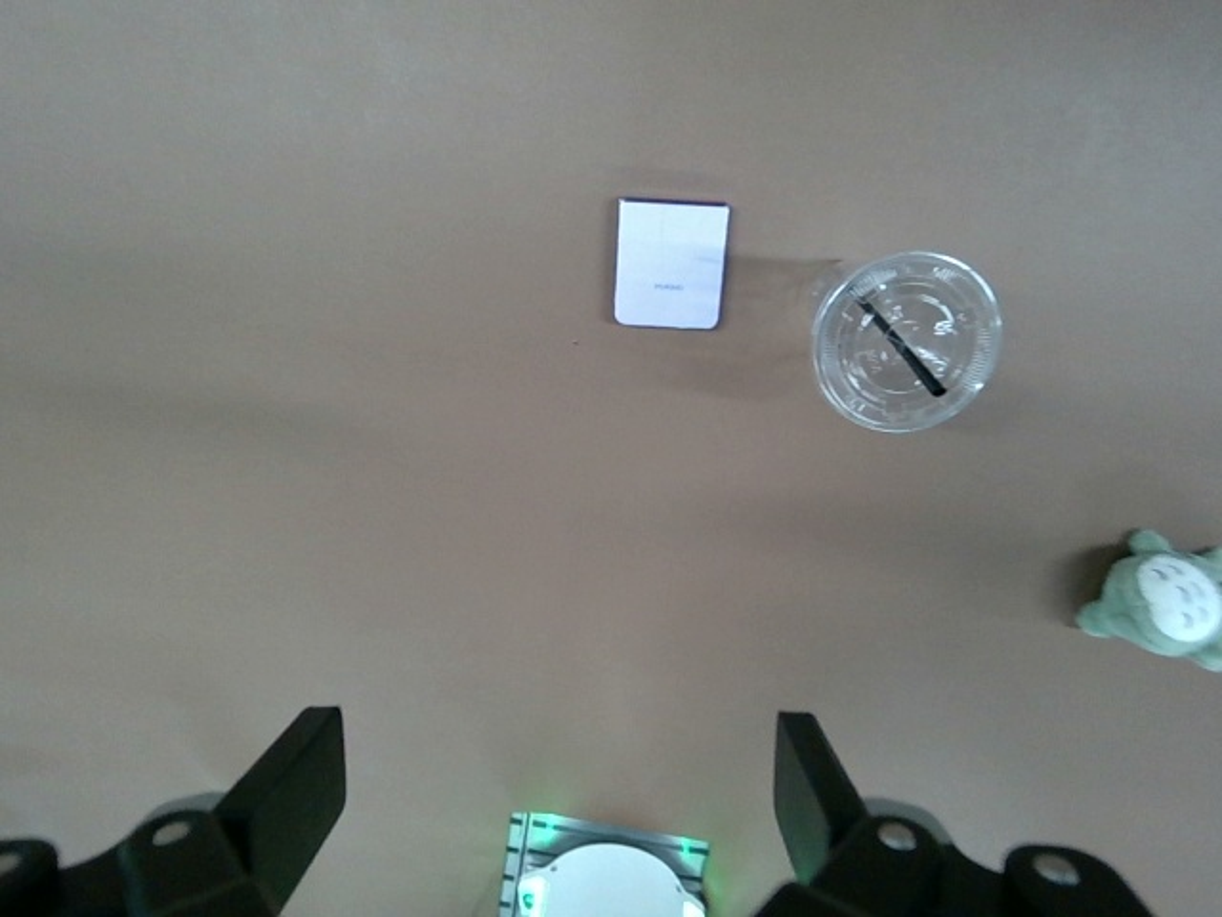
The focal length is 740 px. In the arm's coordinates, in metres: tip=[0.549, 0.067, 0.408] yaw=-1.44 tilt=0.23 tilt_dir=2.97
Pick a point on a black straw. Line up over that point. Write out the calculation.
Black straw: at (898, 342)
Going straight down, the gripper lands at: (632, 359)
Offset right in the picture ≈ 0.148 m
Offset up in the picture ≈ 0.038 m
Picture right, in the arm's axes = (cos(yaw), sin(yaw)) = (cos(-1.44), sin(-1.44)) = (0.130, -0.991)
Picture up, in the arm's axes = (-sin(yaw), cos(yaw)) = (0.991, 0.130)
Move = offset right × picture right + offset up × picture up = 0.148 × (0.130, -0.991) + 0.038 × (0.991, 0.130) = (0.057, -0.142) m
Target = tip + move = (0.549, 0.067) + (0.057, -0.142) = (0.606, -0.075) m
Distance to move = √(0.057² + (-0.142)²) = 0.153 m
Lined up before the move (within 0.02 m)? 0.153 ≥ 0.02, so no
